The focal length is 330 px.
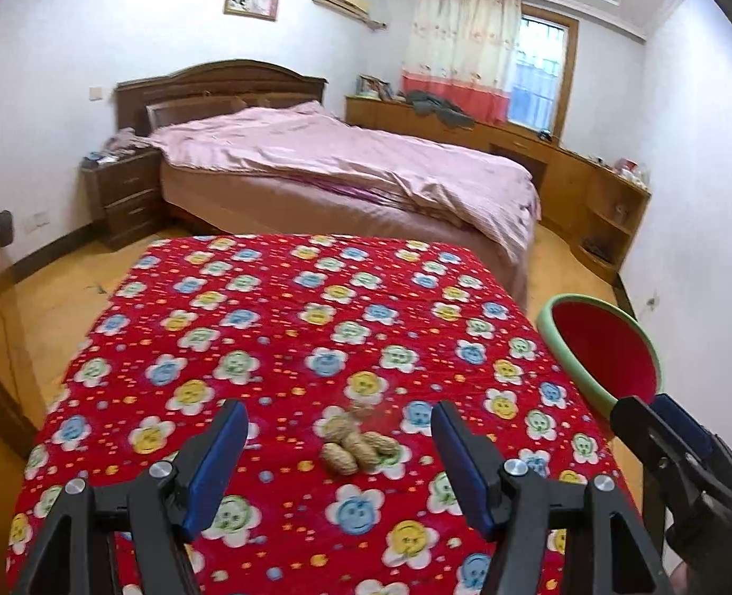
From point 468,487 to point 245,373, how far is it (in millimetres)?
250

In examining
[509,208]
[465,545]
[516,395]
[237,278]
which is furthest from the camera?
[509,208]

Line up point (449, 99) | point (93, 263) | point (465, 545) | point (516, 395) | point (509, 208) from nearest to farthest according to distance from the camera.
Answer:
1. point (465, 545)
2. point (516, 395)
3. point (509, 208)
4. point (93, 263)
5. point (449, 99)

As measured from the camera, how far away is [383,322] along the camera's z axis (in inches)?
14.49

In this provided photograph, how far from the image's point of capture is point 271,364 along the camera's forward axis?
293 mm

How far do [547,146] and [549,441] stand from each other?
123.68 inches

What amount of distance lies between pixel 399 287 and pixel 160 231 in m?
1.79

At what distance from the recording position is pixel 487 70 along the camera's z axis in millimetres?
2636

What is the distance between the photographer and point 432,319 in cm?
38.5

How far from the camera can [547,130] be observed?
2.68m

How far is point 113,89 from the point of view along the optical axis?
3.962 ft

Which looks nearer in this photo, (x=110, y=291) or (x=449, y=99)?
(x=110, y=291)

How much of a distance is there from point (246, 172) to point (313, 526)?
1358mm

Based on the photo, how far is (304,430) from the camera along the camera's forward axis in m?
0.24

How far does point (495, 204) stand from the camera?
0.92m

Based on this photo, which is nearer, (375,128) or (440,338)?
(440,338)

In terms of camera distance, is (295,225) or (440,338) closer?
(440,338)

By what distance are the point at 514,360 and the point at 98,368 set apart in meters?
0.45

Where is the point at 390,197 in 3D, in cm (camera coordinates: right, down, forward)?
(8.2, -33.1, 104.4)

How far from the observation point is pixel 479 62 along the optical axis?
8.644 feet

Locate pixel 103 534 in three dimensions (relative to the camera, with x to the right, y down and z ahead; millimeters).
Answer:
(-67, 60, 45)

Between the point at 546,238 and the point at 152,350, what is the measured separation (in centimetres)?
293.9

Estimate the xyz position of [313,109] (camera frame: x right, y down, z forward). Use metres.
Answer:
(-0.448, -1.731, 2.594)
